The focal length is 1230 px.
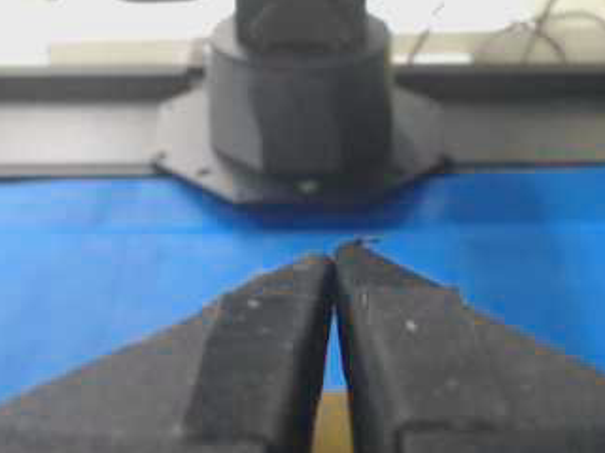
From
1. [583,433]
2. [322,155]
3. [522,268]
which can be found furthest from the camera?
[322,155]

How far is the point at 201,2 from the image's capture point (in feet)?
4.15

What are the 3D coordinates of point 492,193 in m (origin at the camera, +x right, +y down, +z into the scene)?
(0.091, -0.016, 0.596)

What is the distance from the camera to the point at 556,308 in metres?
0.51

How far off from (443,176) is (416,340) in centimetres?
51.3

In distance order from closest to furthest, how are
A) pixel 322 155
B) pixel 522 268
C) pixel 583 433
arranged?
1. pixel 583 433
2. pixel 522 268
3. pixel 322 155

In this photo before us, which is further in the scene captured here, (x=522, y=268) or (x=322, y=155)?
(x=322, y=155)

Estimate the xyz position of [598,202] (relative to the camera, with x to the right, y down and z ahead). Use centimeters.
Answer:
(14.0, -1.1, 59.2)

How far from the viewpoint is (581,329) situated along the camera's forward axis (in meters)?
0.50

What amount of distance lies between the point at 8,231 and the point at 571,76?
1.126ft

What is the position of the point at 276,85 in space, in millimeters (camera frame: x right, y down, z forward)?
(-12, -66, 590)

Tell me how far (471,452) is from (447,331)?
27 mm

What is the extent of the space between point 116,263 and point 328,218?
10.5 cm

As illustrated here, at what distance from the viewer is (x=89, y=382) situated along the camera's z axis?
0.10m

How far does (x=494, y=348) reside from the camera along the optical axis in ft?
0.38

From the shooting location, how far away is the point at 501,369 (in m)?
0.11

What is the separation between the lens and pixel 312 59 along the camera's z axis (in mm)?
589

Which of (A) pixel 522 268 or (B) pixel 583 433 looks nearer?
(B) pixel 583 433

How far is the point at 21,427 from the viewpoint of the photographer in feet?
0.30

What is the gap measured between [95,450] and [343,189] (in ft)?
1.70

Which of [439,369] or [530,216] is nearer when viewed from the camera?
[439,369]

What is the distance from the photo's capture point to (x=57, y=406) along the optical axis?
0.10 m

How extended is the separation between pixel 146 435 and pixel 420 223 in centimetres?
47.9
